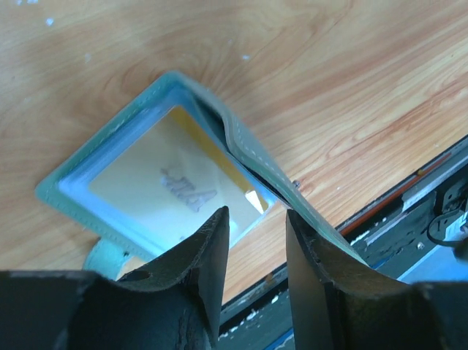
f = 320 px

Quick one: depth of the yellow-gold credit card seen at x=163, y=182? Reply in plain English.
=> Depth: 159 millimeters.
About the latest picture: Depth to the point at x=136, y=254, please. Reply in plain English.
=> Depth: 176 millimeters.
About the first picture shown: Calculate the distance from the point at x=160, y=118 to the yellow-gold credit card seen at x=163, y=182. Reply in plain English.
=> The distance is about 33 millimeters.
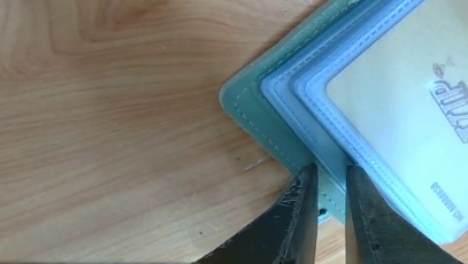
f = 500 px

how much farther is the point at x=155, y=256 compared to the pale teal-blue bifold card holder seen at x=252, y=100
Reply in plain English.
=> The point at x=155, y=256 sits 23 millimeters further back.
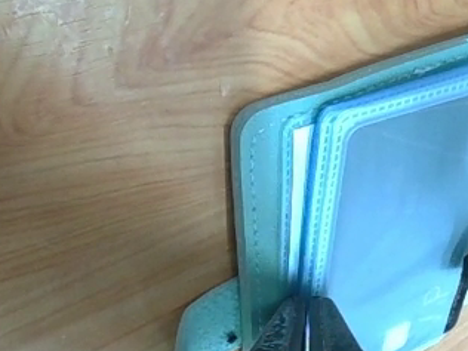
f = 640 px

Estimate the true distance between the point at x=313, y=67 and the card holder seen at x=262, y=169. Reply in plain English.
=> Just about 21 millimeters.
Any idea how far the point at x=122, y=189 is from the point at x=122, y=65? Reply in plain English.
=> Around 21 millimeters.
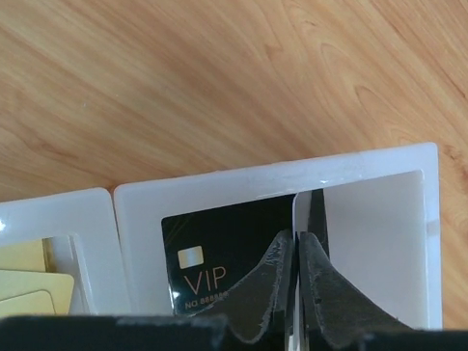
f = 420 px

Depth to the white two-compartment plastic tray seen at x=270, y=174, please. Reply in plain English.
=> Depth: 133 millimeters.
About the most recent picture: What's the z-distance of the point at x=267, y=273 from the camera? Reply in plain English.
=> The camera is 102 millimeters from the point at x=267, y=273.
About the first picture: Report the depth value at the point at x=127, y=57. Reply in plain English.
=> Roughly 136 millimeters from the viewpoint.
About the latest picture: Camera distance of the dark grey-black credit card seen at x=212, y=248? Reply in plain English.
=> I'd say 197 millimeters.
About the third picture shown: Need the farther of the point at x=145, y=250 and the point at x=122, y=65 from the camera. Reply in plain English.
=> The point at x=145, y=250 is the farther one.
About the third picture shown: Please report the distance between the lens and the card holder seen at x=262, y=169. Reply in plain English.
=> 118 millimeters or so.
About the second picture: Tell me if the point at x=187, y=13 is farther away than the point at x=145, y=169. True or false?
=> false
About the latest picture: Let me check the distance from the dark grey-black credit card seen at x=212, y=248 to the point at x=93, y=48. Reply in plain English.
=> Approximately 99 millimeters.
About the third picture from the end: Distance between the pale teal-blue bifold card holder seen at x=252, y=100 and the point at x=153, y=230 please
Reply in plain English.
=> Around 49 millimeters, point to point.
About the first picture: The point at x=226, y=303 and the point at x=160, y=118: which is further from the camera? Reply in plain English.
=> I'd go with the point at x=226, y=303.
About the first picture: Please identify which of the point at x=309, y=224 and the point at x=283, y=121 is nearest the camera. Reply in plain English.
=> Closer: the point at x=309, y=224
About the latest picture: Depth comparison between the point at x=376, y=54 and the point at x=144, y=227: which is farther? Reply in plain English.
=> My answer is the point at x=376, y=54.
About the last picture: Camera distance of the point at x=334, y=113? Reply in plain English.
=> Roughly 230 millimeters from the viewpoint.
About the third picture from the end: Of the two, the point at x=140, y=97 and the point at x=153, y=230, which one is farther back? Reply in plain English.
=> The point at x=153, y=230 is deeper.
